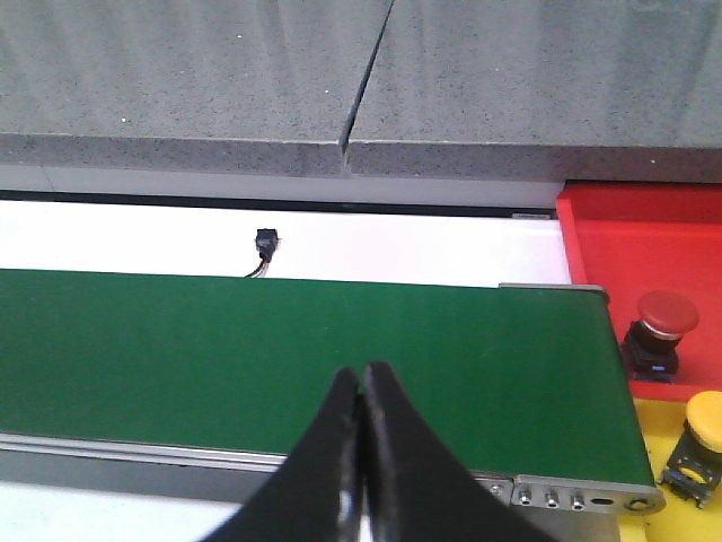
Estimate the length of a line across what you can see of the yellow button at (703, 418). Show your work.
Physical span ≈ 3.2 cm
Endpoints: (703, 392), (703, 445)
Span in the image = 445 − 392 = 53 px
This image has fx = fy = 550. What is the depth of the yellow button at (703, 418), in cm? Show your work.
Depth = focal length × physical span / span in the image = 550 × 3.2 / 53 = 33.2 cm
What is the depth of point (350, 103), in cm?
60.6
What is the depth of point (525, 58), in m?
0.663
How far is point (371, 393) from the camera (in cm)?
9.8
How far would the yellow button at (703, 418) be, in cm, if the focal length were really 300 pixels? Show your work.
Depth = focal length × physical span / span in the image = 300 × 3.2 / 53 = 18.1 cm
